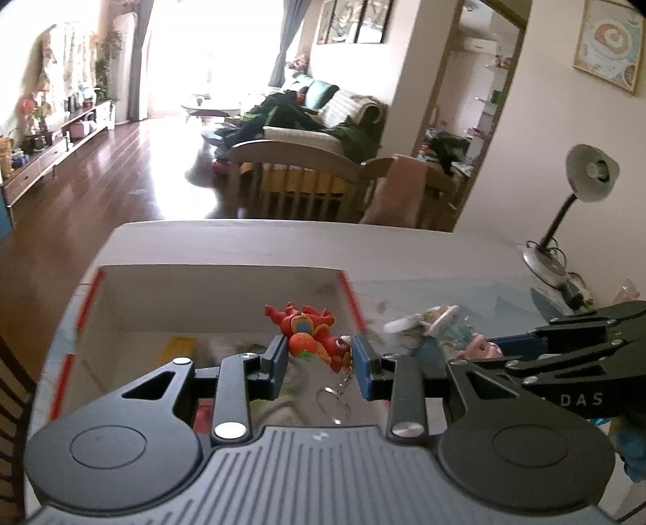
1. So how far is the spot at (361, 59) from the spot at (494, 171) (centimeters)?
191
2. which one closer to camera, the spot at (101, 262) or the spot at (91, 159)?
spot at (101, 262)
3. What is the depth value of the spot at (175, 33) (centimeters)?
308
